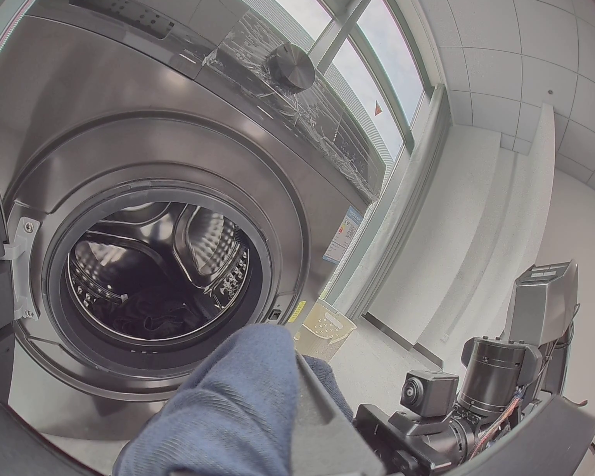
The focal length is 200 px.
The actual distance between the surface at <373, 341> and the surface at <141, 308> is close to one thousand nine hundred eighty-nine millimetres.
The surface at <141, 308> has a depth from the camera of three hundred twenty millimetres.
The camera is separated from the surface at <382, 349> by one thousand six hundred eighty-two millimetres.
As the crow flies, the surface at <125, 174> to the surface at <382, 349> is two thousand one hundred twenty-eight millimetres.
